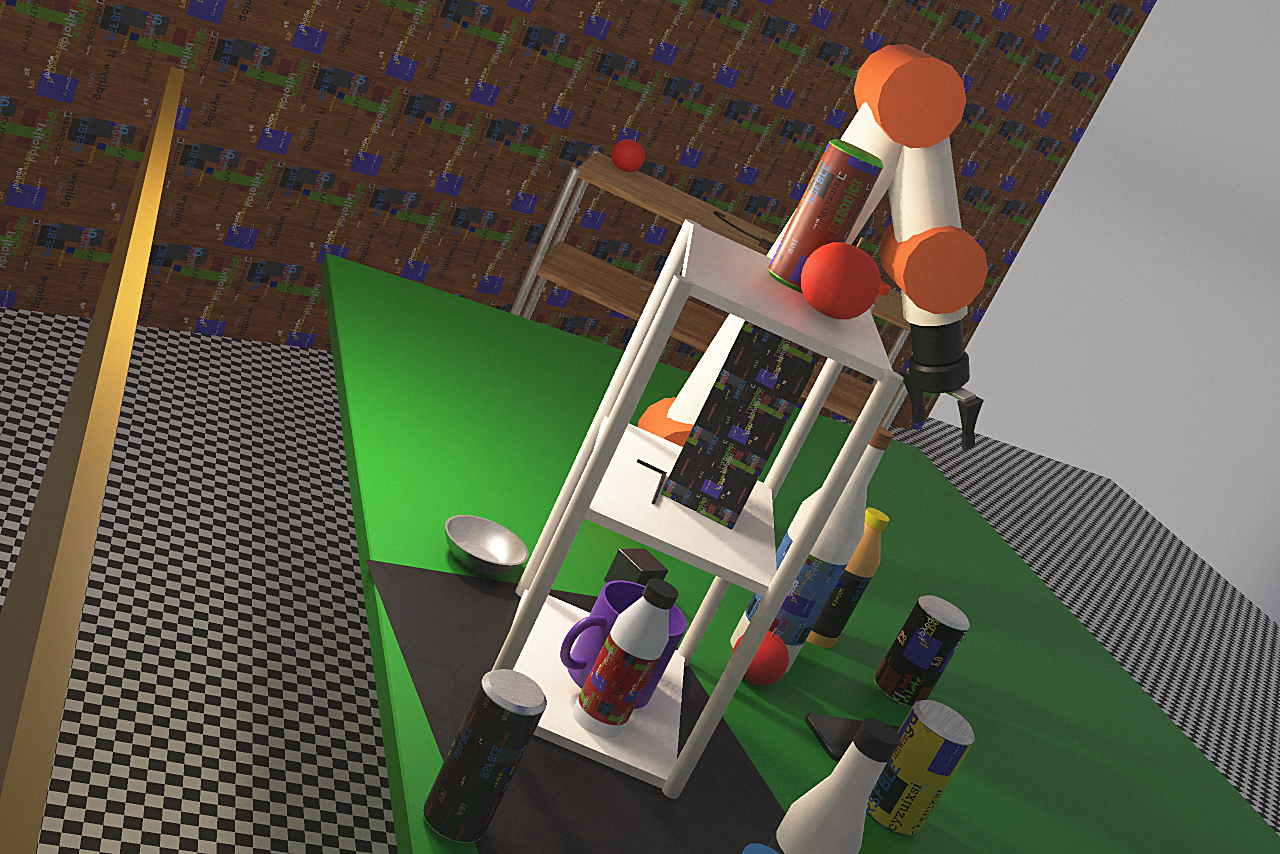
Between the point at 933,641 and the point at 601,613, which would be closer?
the point at 601,613

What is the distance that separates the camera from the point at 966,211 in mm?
5751

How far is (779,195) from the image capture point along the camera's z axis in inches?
198.44

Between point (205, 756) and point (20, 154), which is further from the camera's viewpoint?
point (20, 154)

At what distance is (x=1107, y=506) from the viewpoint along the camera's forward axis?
6.641m

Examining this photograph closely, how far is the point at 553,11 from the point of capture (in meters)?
4.063

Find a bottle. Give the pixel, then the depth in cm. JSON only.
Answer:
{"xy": [626, 662], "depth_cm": 122.9}

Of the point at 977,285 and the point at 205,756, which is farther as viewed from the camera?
the point at 205,756

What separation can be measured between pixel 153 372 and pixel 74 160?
57.0 centimetres

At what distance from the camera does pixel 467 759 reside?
1030mm

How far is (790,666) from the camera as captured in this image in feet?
5.106

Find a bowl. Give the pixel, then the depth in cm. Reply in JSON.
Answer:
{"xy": [484, 544], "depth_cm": 150.7}

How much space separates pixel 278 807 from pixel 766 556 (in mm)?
1421

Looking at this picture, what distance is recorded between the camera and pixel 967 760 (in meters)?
1.552

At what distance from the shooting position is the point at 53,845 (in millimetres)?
2048

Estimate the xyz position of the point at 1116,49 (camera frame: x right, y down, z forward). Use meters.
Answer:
(2.011, -1.594, 5.765)

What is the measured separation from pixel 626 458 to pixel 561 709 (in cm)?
24.2

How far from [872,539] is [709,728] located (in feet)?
1.583

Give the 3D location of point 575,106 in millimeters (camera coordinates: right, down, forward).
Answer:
(-203, -1007, 4292)
